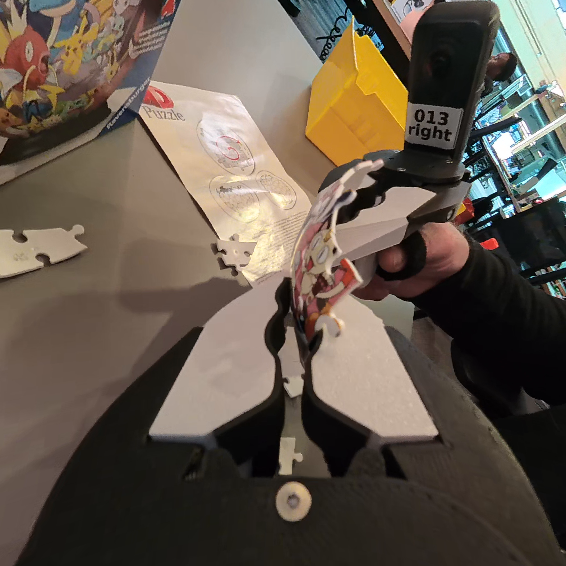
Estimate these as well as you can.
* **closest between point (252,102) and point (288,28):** point (252,102)
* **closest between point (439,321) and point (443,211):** point (443,211)
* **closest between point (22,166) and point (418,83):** point (22,166)
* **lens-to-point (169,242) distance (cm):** 21.2
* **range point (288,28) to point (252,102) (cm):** 33.1
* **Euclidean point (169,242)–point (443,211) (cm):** 18.1
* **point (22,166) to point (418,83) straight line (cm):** 24.4
